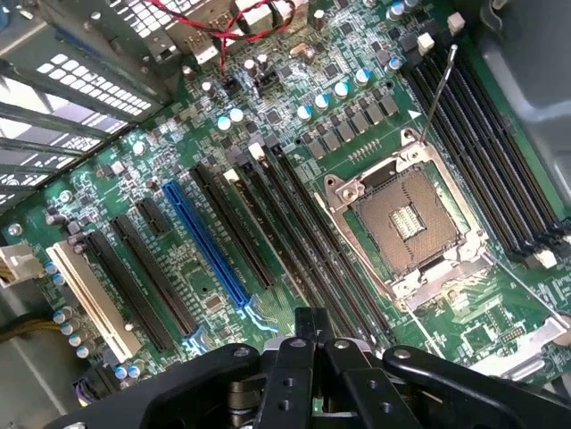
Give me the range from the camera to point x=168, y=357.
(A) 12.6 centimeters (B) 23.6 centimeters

(B)

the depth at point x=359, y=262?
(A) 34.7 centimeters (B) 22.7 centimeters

(B)

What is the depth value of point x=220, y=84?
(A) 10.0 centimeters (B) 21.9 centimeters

(B)

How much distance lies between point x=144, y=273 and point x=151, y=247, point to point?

1.9 centimeters

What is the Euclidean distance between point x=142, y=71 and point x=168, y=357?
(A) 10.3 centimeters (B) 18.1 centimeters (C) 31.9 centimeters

(B)

